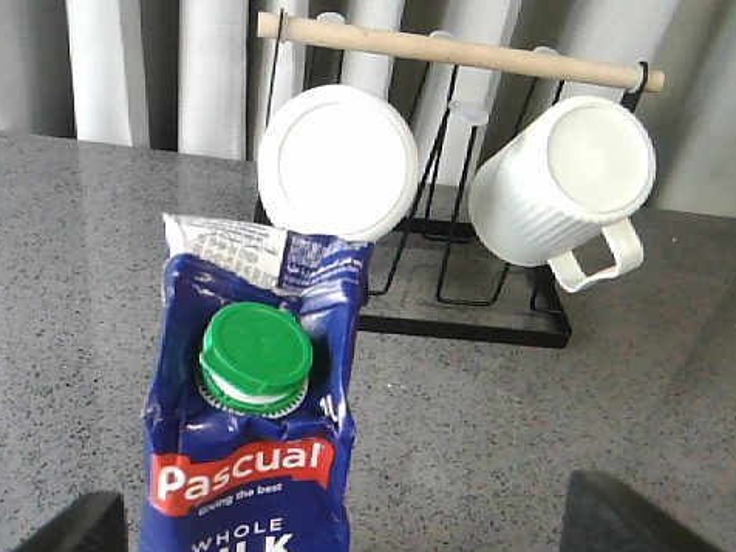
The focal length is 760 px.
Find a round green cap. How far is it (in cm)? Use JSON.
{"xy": [255, 359], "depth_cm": 20.4}
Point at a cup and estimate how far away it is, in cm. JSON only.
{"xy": [568, 181], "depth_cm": 42.1}
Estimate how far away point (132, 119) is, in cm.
61.9
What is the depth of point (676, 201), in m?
0.73
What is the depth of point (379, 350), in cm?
50.0
